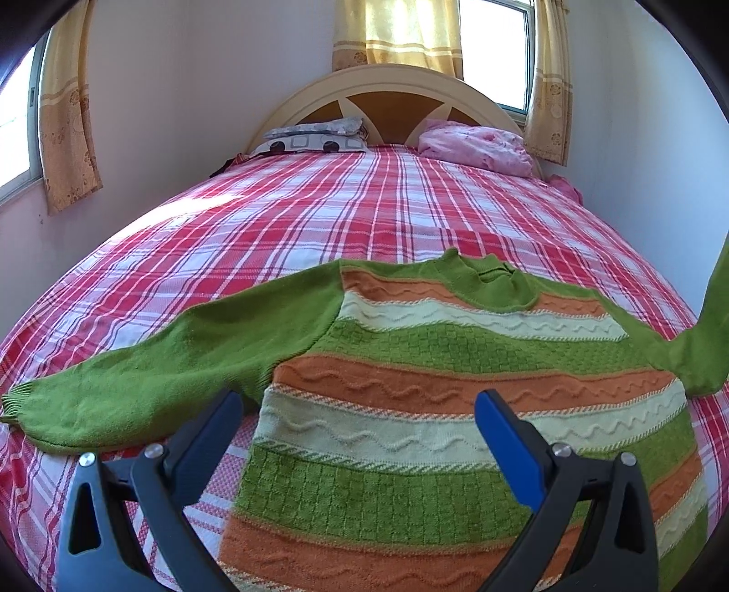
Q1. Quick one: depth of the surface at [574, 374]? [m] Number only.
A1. 0.177

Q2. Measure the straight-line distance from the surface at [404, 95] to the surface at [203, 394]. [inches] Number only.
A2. 66.1

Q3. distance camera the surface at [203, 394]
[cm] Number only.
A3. 15.7

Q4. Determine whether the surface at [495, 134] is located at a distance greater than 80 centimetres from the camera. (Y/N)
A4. Y.

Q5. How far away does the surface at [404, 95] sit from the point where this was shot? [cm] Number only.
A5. 120.2

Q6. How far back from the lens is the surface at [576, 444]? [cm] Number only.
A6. 12.7

